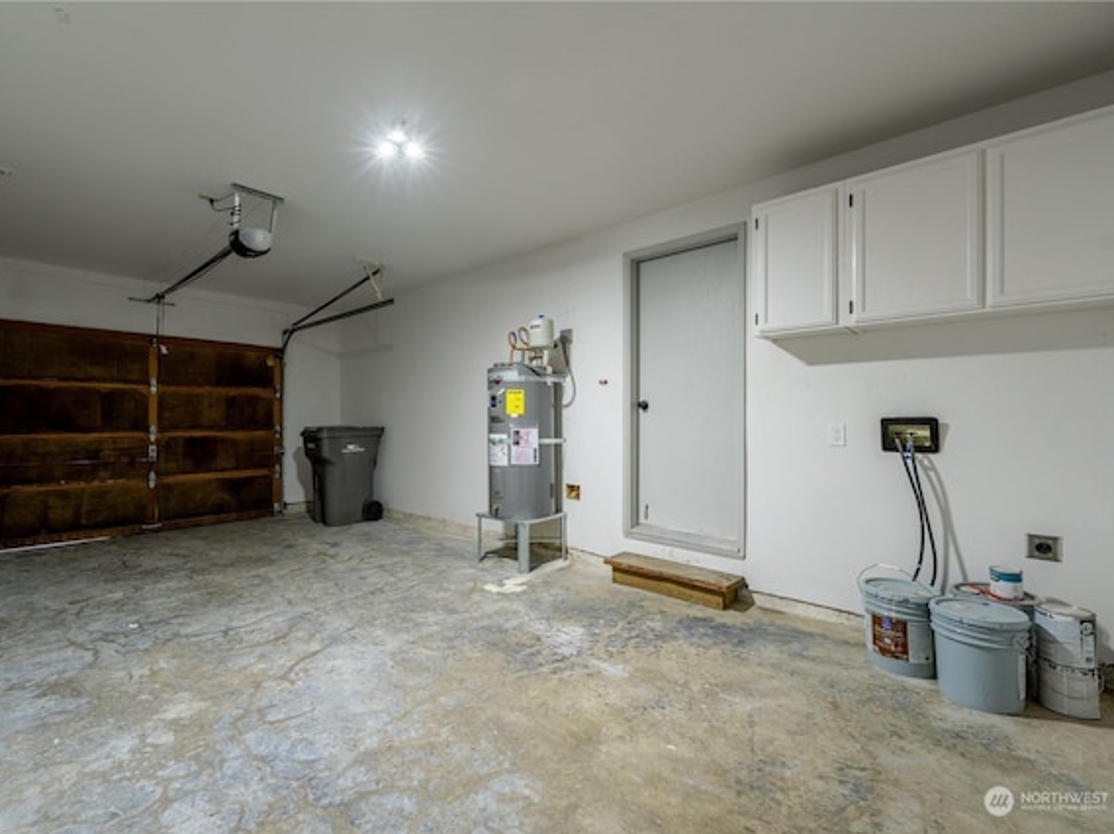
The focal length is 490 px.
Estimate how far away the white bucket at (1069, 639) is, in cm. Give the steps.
Opposite edges: (1062, 602), (1062, 665)
Physical span ≈ 25.0 cm
Span in pixels = 665 - 602 = 63 px
Depth = focal length × physical span / span in pixels = 490 × 25.0 / 63 = 194.4 cm
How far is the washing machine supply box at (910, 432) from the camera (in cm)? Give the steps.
Opposite edges: (880, 434), (940, 434)
Physical span ≈ 31.4 cm
Span in pixels = 940 - 880 = 60 px
Depth = focal length × physical span / span in pixels = 490 × 31.4 / 60 = 256.4 cm
